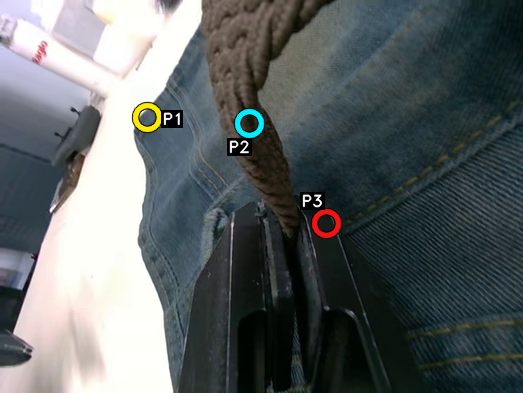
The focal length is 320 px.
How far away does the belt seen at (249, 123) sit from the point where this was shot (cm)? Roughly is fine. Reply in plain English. It's 6 cm away.
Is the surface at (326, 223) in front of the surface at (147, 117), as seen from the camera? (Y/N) Y
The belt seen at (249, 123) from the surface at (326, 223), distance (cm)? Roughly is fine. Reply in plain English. Around 3 cm, point to point.
